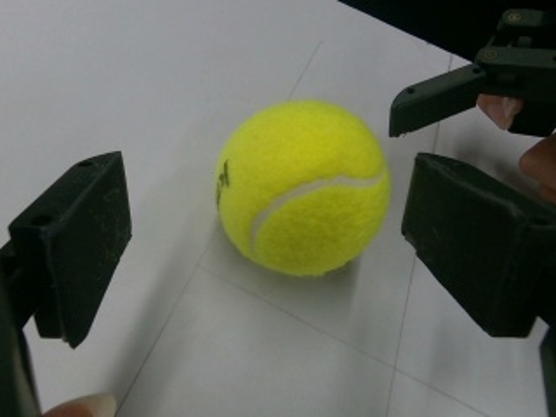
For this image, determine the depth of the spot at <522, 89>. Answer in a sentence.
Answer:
The spot at <522, 89> has a depth from the camera of 16.8 cm.
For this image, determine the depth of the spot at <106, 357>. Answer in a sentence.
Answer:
The spot at <106, 357> has a depth from the camera of 12.7 cm.
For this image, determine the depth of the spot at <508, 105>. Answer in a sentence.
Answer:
The spot at <508, 105> has a depth from the camera of 17.9 cm.
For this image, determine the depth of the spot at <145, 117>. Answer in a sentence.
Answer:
The spot at <145, 117> has a depth from the camera of 18.5 cm.
